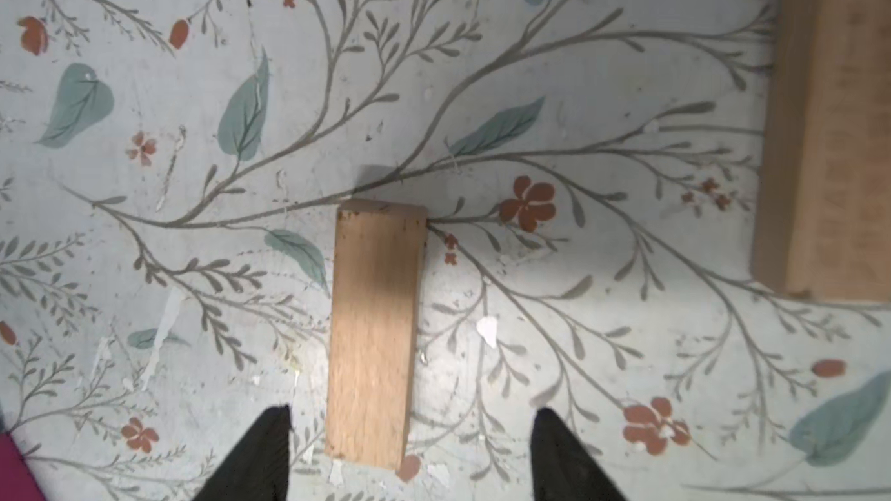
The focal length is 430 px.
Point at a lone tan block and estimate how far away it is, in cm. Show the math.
Location: (375, 330)
Endpoints: (329, 330), (416, 338)
Apparent size = sqrt((416 - 329)**2 + (338 - 330)**2) = 87 px
Actual size ~ 2.6 cm
Distance = focal length * actual size / apparent size = 430 * 2.6 / 87 = 12.9 cm
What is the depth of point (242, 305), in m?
0.149
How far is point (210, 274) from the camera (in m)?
0.149
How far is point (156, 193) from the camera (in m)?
0.146
